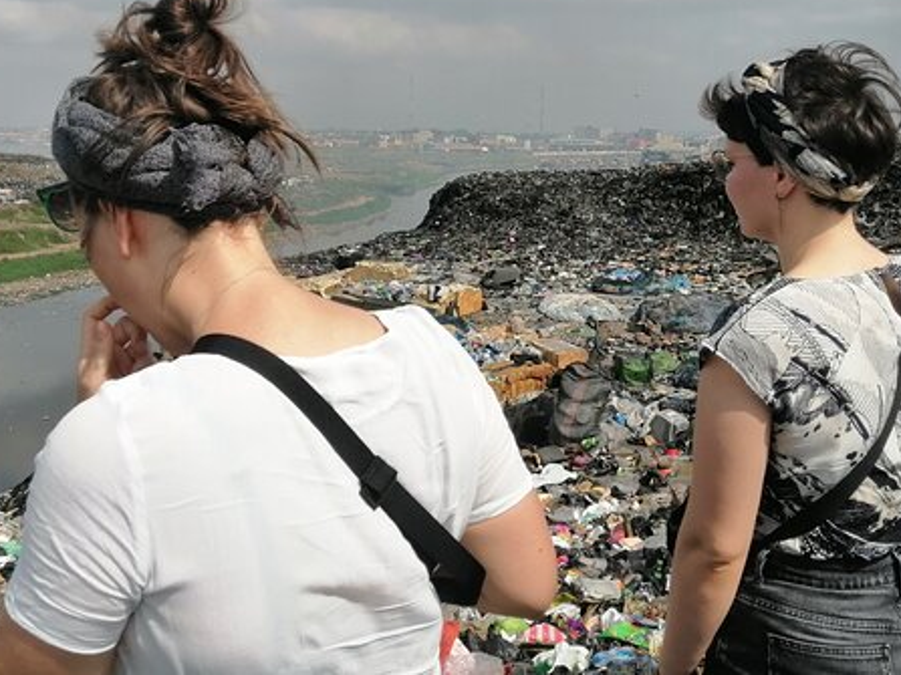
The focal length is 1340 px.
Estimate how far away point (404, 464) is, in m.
1.311
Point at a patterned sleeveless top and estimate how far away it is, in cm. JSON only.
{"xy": [851, 401], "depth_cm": 166.5}
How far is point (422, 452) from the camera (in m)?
1.320
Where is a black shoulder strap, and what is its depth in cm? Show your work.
Location: (369, 472)
Opposite edges: (234, 335), (478, 599)
Size in pixels = √((478 - 234)² + (599 - 335)²) = 359 px
Real size ≈ 34.9 cm
Depth = focal length · real size / size in pixels = 1340 · 34.9 / 359 = 130.3 cm
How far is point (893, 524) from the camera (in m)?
1.710
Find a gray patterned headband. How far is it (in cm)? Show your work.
Location: (166, 164)
Opposite edges: (51, 136), (277, 190)
Size in pixels = √((277 - 51)² + (190 - 136)²) = 232 px
Real size ≈ 22.4 cm
Depth = focal length · real size / size in pixels = 1340 · 22.4 / 232 = 129.4 cm
